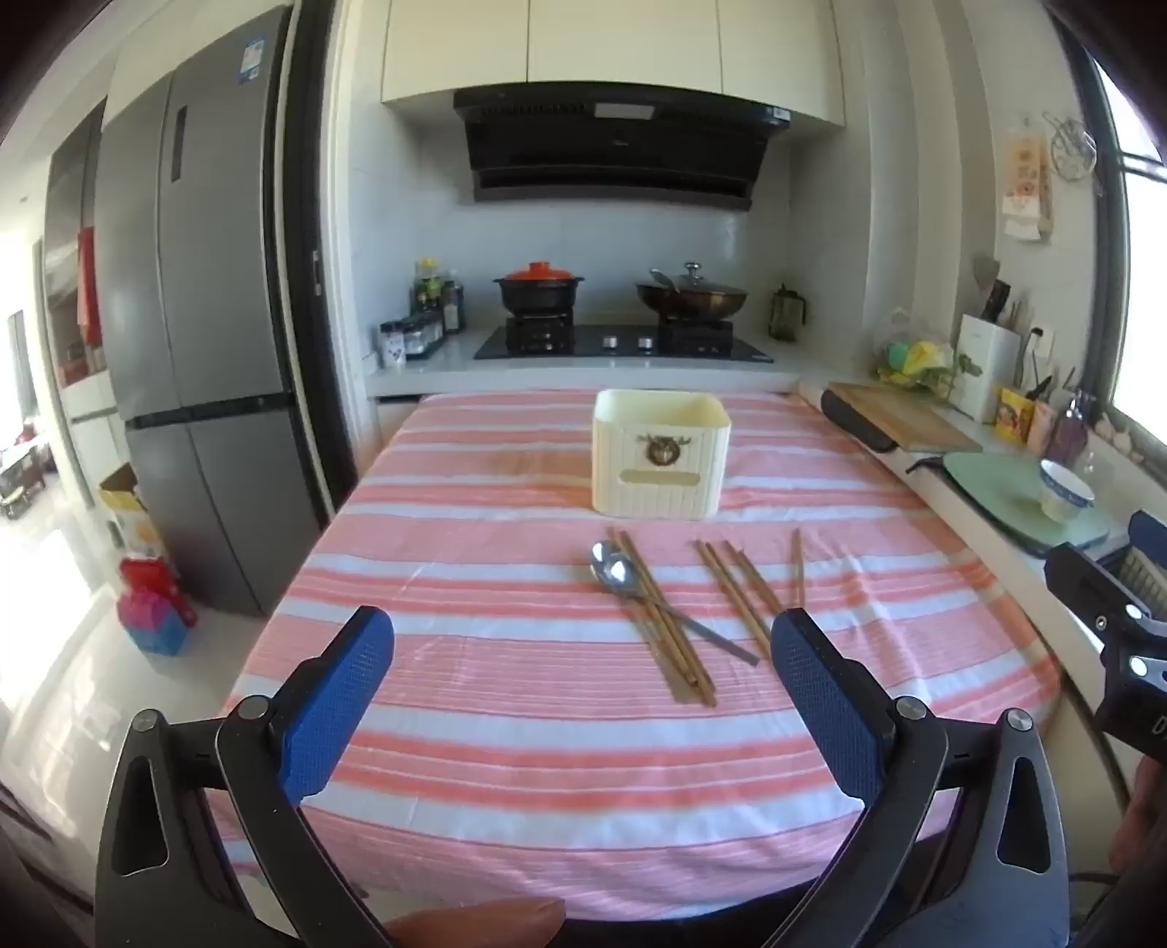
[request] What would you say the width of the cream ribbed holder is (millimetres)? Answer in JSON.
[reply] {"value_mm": 156}
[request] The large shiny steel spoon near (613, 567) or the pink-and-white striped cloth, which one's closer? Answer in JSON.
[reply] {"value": "pink-and-white striped cloth"}
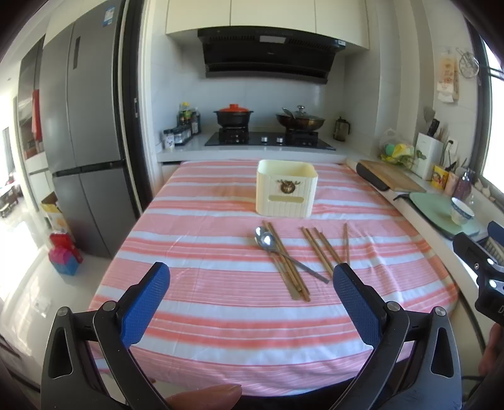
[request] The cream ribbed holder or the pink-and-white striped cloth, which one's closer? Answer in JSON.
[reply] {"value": "pink-and-white striped cloth"}
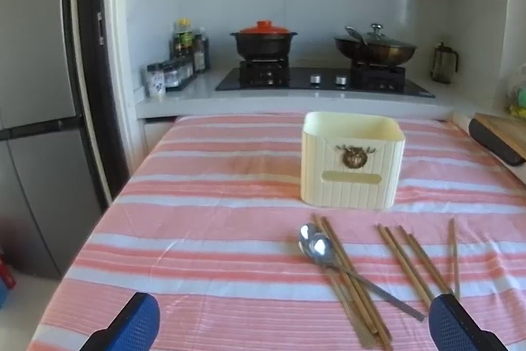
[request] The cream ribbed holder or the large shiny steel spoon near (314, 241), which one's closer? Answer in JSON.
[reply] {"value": "large shiny steel spoon"}
